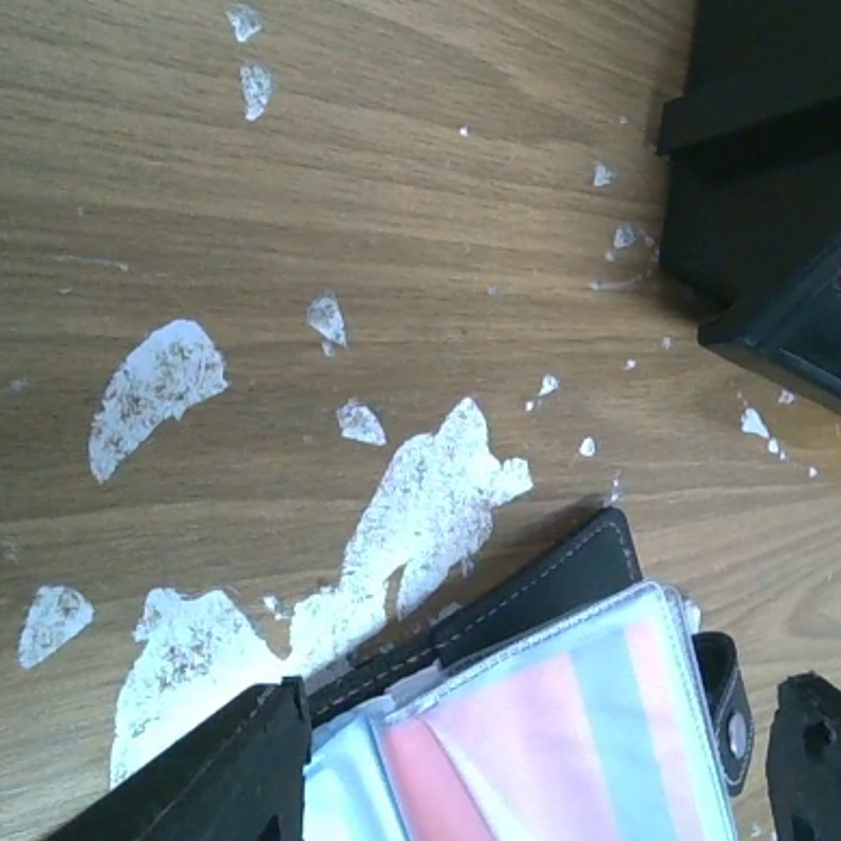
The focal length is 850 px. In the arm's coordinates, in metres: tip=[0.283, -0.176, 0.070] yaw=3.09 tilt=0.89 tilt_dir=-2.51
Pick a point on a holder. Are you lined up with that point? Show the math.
Holder: at (535, 766)
Going straight down, the gripper lands at: (281, 657)
Gap right in the image ≈ 0.040 m
Gap up in the image ≈ -0.023 m
Image right, in the arm's axes = (cos(yaw), sin(yaw)) = (cos(3.09), sin(3.09)) = (-0.999, 0.052)
Image up, in the arm's axes = (-sin(yaw), cos(yaw)) = (-0.052, -0.999)
Move = gap right * image right + gap up * image up = 0.040 * (-0.999, 0.052) + (-0.023) * (-0.052, -0.999) = (-0.039, 0.025) m
Goal = tip + move = (0.283, -0.176) + (-0.039, 0.025) = (0.244, -0.151) m
Length of the move = sqrt((-0.039)^2 + 0.025^2) = 0.046 m
Lined up (within 0.02 m)? 0.046 >= 0.02, so no
